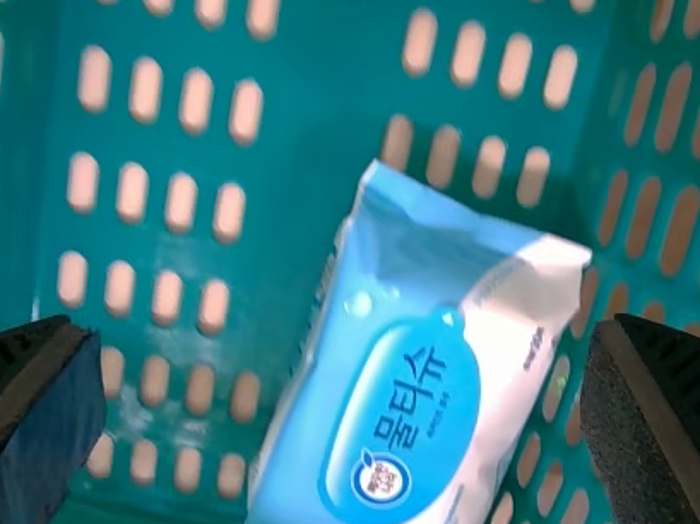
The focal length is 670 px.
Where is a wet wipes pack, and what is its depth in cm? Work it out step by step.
Pixel: (447, 303)
Edge pixels: (306, 345), (520, 433)
Apparent size = √((520 − 306)² + (433 − 345)²) = 231 px
True size ≈ 7.9 cm
Depth = focal length × true size ÷ apparent size = 670 × 7.9 ÷ 231 = 22.9 cm
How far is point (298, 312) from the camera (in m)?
0.261
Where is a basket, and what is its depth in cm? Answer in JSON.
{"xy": [124, 88], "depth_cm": 23.6}
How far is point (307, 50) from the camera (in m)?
0.237
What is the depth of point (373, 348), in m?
0.215
